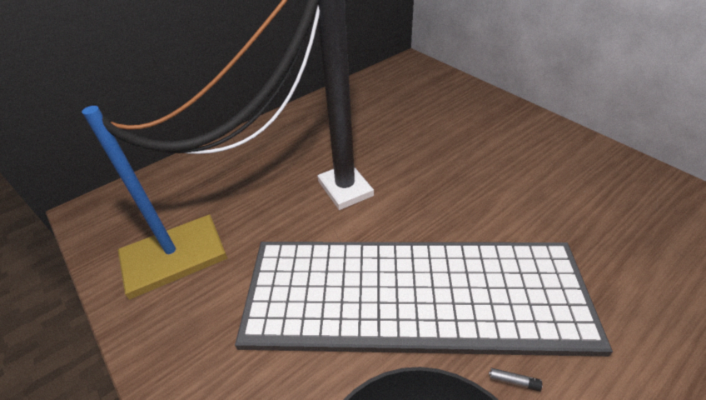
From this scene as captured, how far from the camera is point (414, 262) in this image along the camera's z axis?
463 mm

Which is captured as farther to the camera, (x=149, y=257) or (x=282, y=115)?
(x=282, y=115)

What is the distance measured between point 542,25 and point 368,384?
57.2cm

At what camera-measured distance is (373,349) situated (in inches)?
15.87

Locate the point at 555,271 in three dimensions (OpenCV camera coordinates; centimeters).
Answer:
(21.9, 7.7, 45.0)

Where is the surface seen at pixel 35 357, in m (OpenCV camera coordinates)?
(-0.846, 0.420, 1.110)

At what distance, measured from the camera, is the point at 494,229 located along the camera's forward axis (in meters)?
0.512

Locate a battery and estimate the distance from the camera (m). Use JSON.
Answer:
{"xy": [515, 379], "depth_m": 0.375}

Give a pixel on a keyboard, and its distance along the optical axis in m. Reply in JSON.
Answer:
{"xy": [420, 299], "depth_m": 0.429}

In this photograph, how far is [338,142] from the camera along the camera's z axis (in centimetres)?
50.1

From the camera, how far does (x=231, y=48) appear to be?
2.024ft

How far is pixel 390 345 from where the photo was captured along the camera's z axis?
399 mm

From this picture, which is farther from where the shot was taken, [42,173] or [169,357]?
[42,173]

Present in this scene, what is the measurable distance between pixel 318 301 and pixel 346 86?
232 mm

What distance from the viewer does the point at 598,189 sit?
55.3 centimetres

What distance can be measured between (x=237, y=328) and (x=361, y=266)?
0.146m

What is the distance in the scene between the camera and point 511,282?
43.9 cm

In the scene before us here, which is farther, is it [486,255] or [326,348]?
[486,255]

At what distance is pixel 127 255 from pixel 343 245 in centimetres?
25.4
